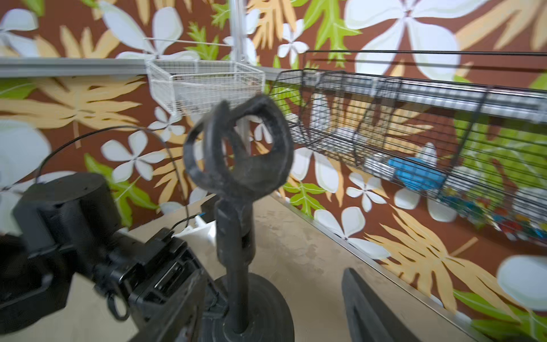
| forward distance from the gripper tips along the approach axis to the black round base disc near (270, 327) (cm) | 4.2 |
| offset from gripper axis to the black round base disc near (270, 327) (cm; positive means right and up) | [-0.3, -12.4] |
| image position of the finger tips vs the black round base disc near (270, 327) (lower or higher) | higher |
